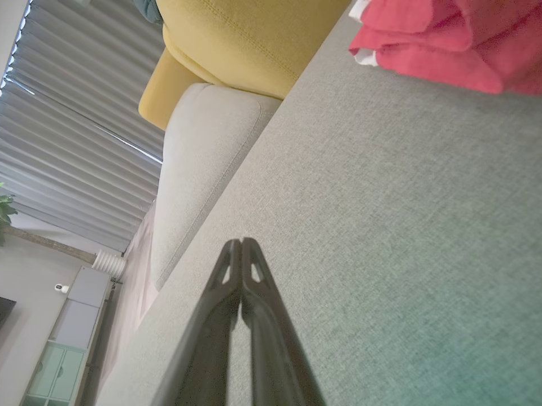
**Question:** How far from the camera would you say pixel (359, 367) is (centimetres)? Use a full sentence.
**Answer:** From the lens, pixel (359, 367) is about 13.4 centimetres away.

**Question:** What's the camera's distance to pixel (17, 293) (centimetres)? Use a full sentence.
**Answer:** Pixel (17, 293) has a depth from the camera of 233.5 centimetres.

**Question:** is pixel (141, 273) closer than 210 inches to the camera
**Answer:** yep

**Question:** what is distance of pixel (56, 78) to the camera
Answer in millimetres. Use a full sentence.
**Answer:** The camera is separated from pixel (56, 78) by 2952 millimetres.

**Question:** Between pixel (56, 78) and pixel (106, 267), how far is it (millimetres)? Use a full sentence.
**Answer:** Pixel (106, 267) and pixel (56, 78) sit about 2257 millimetres from each other.

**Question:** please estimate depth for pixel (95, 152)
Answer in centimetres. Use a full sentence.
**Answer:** The estimated depth of pixel (95, 152) from the camera is 334.5 centimetres.

